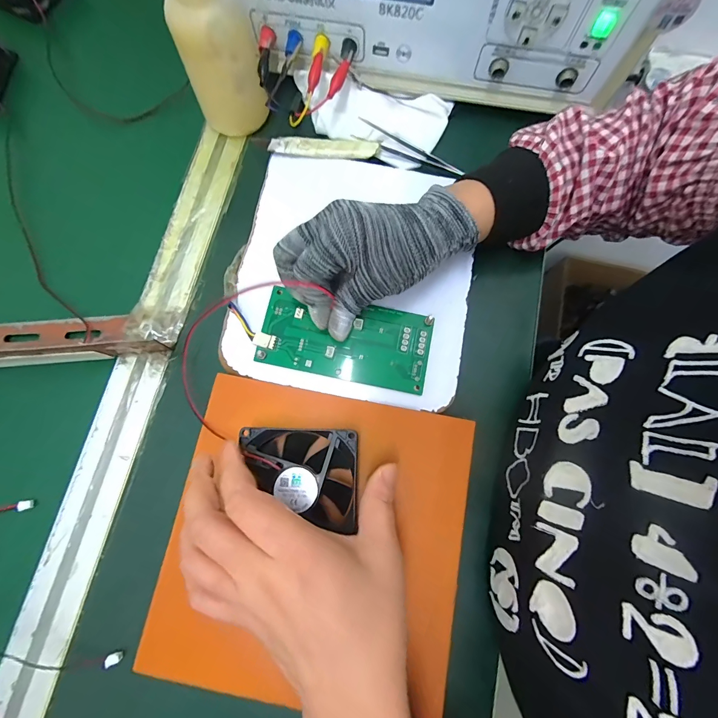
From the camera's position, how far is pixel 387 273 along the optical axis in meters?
0.235

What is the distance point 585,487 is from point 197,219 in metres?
0.364

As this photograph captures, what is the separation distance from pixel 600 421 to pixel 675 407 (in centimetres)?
3.4

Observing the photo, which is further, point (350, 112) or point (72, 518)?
point (350, 112)

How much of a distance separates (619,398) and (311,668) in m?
0.211

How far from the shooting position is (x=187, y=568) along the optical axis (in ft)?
0.592

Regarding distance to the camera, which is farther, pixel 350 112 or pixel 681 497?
pixel 350 112

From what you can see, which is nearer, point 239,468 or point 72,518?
point 239,468

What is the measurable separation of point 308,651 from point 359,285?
0.209 m

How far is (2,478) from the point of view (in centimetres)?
34.1

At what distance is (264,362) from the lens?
27.4cm

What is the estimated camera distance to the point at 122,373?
29.2 centimetres

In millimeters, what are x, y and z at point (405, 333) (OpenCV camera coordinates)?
(38, -20, 281)

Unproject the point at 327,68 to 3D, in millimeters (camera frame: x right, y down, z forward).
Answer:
(-30, -272, 325)

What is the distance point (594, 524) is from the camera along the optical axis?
0.600 ft

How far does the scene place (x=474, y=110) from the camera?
0.333 meters

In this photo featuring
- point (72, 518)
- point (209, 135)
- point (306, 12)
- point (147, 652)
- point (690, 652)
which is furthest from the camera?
point (209, 135)

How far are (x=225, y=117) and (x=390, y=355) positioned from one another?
273mm

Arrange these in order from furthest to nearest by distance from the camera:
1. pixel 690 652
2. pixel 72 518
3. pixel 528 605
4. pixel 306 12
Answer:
pixel 306 12
pixel 72 518
pixel 528 605
pixel 690 652

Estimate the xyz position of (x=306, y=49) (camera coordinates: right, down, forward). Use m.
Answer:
(-0.048, -0.285, 0.321)

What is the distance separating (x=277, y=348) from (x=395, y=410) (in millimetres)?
105

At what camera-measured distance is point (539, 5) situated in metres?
0.258

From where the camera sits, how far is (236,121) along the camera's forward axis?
328 mm
